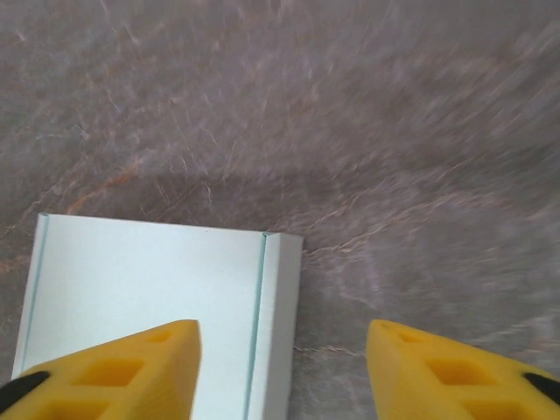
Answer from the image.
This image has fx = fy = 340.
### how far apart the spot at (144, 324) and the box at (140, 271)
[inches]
roughly 1.0 inches

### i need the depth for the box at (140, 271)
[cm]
Depth: 17.0 centimeters.

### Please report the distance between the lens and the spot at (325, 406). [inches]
Roughly 6.6 inches from the viewpoint.

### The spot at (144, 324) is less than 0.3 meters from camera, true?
Yes

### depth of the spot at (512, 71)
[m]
0.157 meters, roughly.

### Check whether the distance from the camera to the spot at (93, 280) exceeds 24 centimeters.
No

